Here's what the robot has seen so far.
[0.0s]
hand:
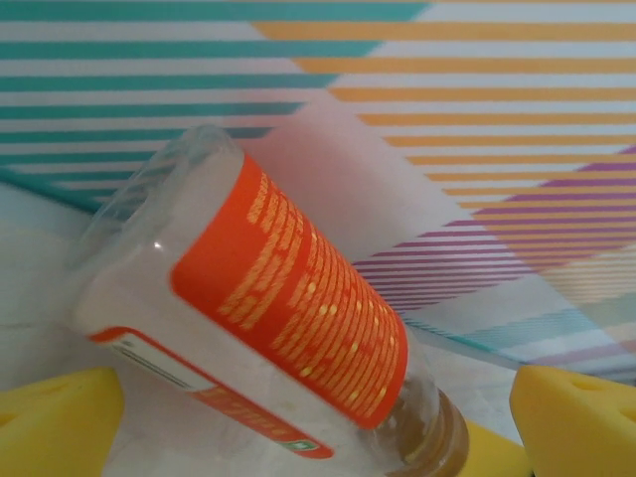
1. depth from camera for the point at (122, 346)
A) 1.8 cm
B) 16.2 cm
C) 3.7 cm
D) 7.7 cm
D)
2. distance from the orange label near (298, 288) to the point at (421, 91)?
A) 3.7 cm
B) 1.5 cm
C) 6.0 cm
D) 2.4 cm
C)
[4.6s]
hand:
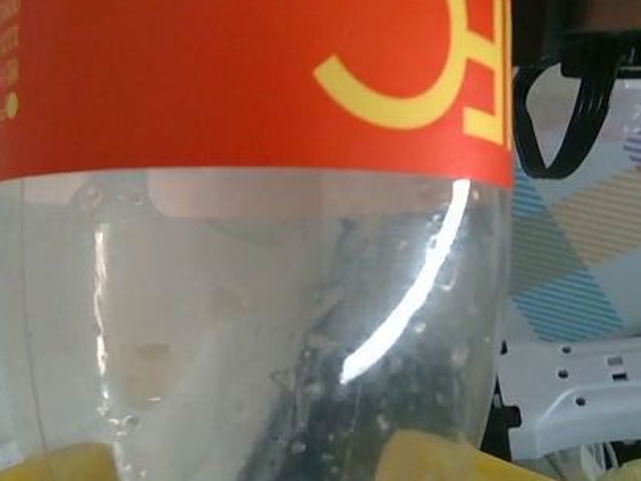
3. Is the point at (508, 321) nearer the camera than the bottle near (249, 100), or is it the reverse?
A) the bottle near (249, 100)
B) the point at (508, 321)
A)
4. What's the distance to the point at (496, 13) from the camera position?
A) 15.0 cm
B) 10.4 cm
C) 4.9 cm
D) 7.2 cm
D)
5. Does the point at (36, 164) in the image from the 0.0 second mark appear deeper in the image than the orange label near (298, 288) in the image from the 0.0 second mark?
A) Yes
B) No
A)
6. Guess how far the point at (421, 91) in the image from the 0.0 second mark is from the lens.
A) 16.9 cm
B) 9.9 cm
B)
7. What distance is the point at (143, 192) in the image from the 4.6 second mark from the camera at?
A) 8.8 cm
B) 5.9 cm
B)
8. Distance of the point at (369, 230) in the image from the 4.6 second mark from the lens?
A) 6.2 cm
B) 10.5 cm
A)
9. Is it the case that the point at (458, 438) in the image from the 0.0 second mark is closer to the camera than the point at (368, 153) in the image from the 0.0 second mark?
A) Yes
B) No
B)
